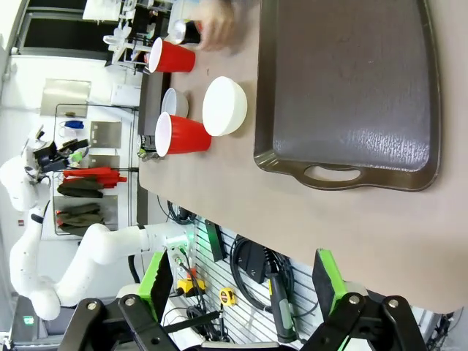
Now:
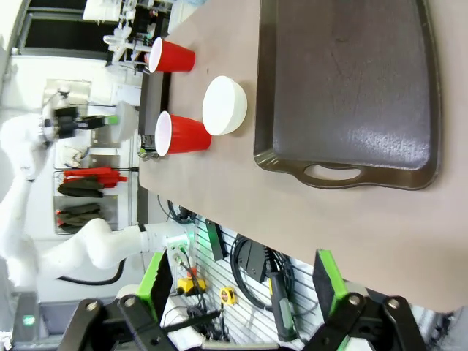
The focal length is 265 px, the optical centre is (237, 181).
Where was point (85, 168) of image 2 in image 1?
[85, 168]
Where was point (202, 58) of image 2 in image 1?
[203, 59]
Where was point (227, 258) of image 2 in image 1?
[227, 259]
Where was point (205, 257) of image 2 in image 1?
[204, 258]
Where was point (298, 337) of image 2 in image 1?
[298, 338]
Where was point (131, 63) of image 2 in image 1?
[130, 63]
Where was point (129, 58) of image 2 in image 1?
[128, 58]
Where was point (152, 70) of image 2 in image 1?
[152, 70]
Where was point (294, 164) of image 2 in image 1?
[294, 165]
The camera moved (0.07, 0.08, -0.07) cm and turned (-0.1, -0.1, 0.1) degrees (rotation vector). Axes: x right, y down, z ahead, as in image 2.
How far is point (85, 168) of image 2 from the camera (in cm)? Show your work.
In image 1: (85, 168)
Lens distortion: too large to triangulate
Estimated depth: about 363.0 cm
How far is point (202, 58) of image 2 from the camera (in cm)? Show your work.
In image 1: (203, 59)
Lens distortion: too large to triangulate
Estimated depth: about 63.4 cm
